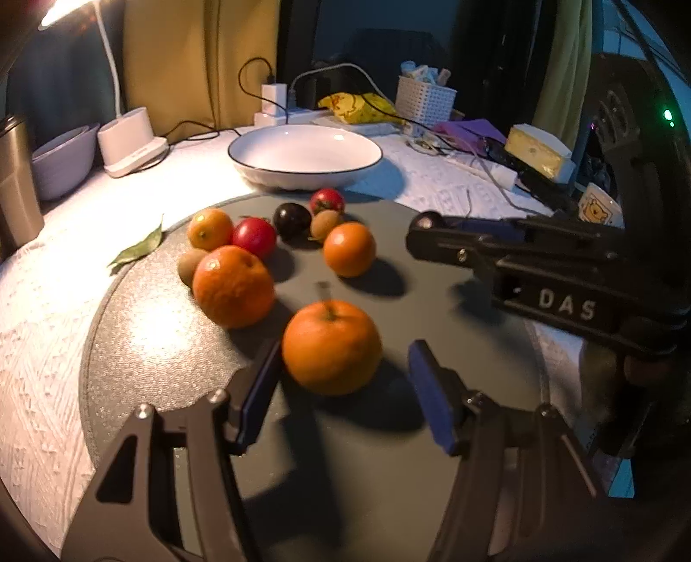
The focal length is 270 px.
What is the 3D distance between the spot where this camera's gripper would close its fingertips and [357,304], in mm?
37

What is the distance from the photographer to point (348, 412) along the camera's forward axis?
116mm

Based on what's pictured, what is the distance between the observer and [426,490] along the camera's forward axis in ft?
0.296

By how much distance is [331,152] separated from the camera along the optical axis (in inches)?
12.50

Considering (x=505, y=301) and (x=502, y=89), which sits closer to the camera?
(x=505, y=301)

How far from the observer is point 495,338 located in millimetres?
156

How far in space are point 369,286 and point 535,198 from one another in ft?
1.282

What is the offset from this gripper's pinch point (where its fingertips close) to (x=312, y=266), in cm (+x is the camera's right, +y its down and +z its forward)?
(-2.1, -4.4, 4.8)

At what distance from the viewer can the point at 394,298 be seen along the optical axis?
16.8cm

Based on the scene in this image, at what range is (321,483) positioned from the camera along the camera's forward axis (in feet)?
0.296

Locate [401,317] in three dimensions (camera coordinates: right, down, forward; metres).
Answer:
(0.035, 0.024, 0.159)

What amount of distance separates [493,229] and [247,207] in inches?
7.74

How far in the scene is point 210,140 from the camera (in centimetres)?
35.1

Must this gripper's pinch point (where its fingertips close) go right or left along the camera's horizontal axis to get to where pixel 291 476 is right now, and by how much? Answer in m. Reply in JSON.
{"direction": "left", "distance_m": 0.023}

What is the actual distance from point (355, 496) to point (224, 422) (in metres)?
0.071

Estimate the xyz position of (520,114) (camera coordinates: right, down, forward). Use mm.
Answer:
(672, -627, 692)

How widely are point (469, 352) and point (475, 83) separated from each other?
1.112 meters

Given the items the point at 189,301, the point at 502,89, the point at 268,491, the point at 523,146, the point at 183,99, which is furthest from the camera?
the point at 502,89

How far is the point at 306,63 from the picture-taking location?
0.410 meters

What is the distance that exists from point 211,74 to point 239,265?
41.9cm

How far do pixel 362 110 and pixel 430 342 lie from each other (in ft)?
1.267

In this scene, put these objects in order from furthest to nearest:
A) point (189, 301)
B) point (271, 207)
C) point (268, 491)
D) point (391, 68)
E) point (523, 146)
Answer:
point (391, 68)
point (523, 146)
point (271, 207)
point (189, 301)
point (268, 491)

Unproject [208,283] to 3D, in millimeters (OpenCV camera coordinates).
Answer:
(-63, 2, 111)

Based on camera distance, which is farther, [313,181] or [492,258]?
[313,181]

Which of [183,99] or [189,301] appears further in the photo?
[183,99]

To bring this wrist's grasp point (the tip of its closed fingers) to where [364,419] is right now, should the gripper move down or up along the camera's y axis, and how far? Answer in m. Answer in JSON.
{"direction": "down", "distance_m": 0.033}

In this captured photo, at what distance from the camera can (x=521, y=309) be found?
69 millimetres
